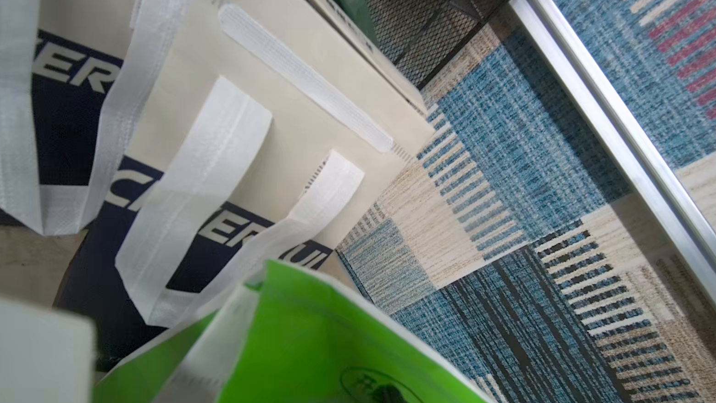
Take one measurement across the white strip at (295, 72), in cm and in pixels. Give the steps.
Actual size: about 9.5 cm
Edge pixels: (219, 10), (391, 150)
Apparent size = sqrt((391 - 219)^2 + (150 - 10)^2) = 222 px
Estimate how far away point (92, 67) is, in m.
0.16
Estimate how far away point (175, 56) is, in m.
0.12
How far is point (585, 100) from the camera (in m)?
0.31
